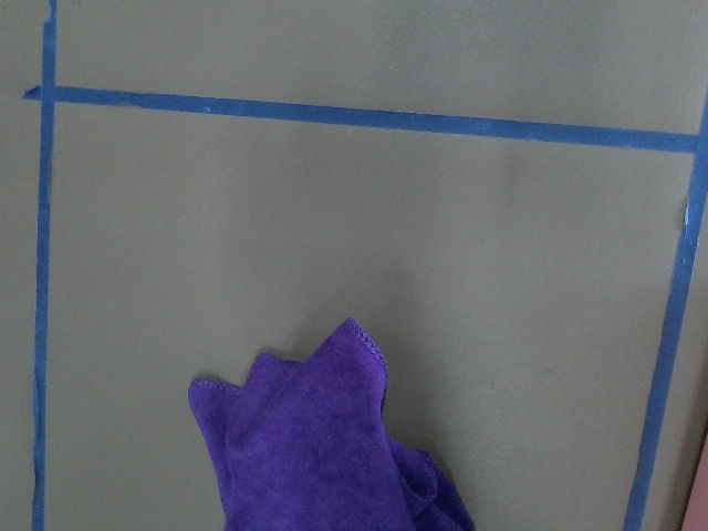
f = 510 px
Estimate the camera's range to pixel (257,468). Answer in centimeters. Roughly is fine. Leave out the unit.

30

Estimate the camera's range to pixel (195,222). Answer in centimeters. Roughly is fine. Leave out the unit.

33

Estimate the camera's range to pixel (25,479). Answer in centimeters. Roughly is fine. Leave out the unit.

38

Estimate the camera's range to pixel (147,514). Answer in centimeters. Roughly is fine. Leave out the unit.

36

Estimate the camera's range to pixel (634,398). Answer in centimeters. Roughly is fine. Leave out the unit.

30

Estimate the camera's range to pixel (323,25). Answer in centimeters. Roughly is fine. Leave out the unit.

30

